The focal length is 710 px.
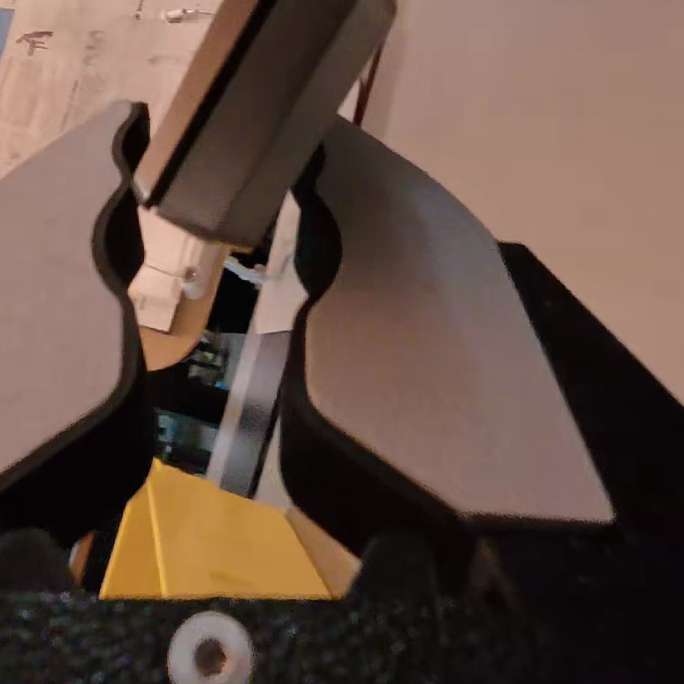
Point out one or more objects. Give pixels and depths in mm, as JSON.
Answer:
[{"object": "grey hdmi switch", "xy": [279, 58], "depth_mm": 70}]

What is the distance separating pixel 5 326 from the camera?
76mm

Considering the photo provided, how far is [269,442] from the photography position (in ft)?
1.926

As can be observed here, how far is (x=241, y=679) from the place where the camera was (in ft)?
0.185

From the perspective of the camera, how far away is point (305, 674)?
0.182 feet

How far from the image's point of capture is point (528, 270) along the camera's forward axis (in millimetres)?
94

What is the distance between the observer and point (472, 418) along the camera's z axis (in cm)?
7.7

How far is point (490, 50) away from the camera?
1.268ft

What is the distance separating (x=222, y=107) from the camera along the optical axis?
73 mm
